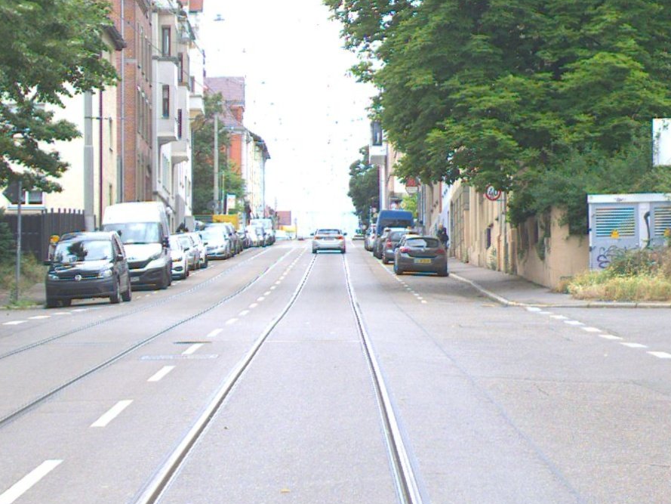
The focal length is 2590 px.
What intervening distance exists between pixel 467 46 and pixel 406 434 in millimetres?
52894

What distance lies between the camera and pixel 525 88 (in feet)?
228

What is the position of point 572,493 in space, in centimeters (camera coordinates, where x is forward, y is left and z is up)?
(1482, -136, -138)

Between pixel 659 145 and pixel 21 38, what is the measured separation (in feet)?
61.7

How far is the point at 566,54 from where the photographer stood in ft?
232

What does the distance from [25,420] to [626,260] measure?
4570cm

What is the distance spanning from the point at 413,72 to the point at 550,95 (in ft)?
14.2

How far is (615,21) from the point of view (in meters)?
70.3

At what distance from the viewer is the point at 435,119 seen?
7273cm

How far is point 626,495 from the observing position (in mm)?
15200

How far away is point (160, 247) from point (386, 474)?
61.0 meters

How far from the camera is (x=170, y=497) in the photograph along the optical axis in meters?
14.5

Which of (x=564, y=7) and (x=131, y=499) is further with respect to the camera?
(x=564, y=7)

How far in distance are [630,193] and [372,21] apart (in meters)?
13.4

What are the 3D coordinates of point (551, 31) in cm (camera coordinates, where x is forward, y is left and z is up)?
(7306, -612, 620)

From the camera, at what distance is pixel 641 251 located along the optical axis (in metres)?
62.5

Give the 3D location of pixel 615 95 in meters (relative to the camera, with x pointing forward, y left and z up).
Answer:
(69.69, -7.55, 4.18)

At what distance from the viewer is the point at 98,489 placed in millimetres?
14967

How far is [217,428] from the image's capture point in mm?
19590
